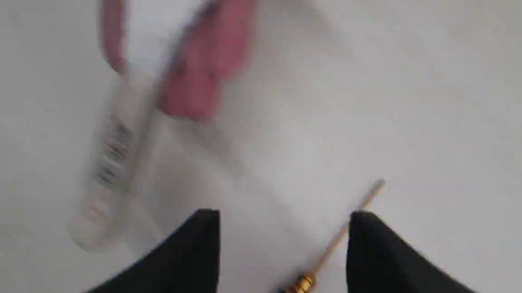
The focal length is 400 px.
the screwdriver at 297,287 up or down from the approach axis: down
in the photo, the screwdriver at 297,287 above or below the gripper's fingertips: below
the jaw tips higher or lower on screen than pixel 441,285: higher
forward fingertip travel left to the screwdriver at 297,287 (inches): 4.4
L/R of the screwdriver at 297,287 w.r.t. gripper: right
